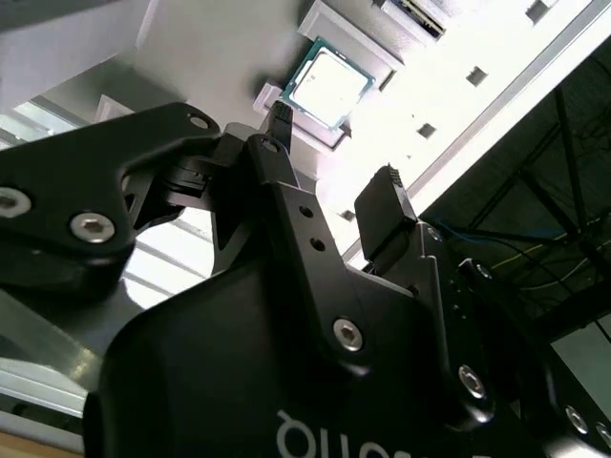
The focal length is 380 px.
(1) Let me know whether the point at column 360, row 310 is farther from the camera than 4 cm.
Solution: Yes.
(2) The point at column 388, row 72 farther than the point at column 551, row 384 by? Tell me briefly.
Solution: My estimate is 11 cm.
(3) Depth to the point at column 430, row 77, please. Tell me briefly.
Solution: The camera is 22 cm from the point at column 430, row 77.
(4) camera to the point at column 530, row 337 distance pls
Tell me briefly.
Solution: Maybe 10 cm.
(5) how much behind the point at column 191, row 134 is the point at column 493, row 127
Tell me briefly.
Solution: The point at column 493, row 127 sits 13 cm further back.
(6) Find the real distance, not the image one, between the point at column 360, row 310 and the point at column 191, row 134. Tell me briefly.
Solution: That's roughly 6 cm.
